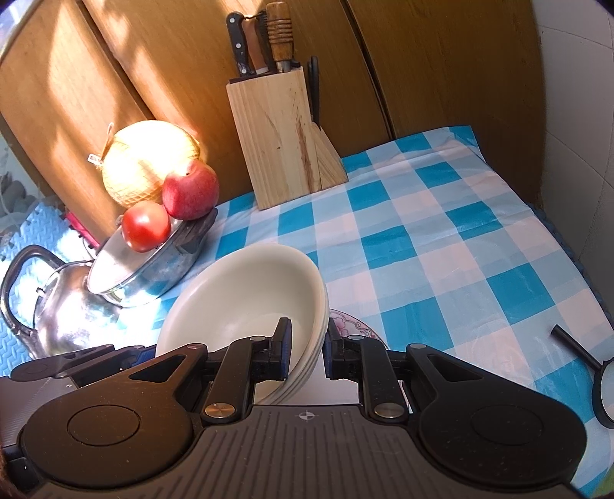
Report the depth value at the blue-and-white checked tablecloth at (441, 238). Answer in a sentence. Looking through the camera, the blue-and-white checked tablecloth at (441, 238) is about 29.8 cm away.
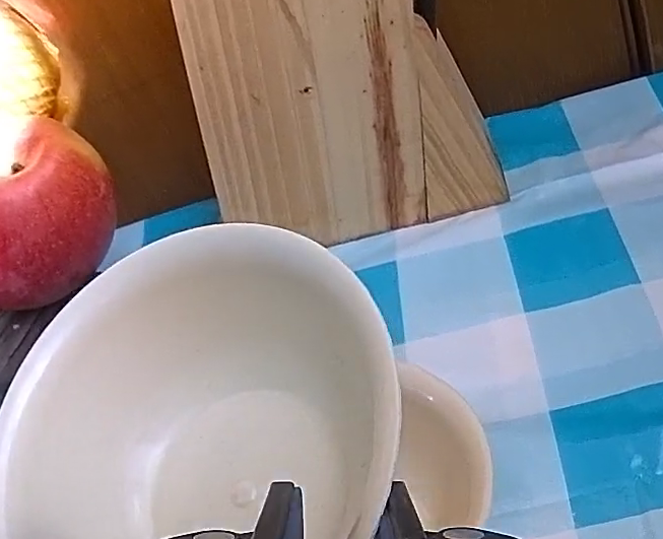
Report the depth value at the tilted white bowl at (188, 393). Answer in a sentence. Looking through the camera, the tilted white bowl at (188, 393) is about 18.4 cm away.
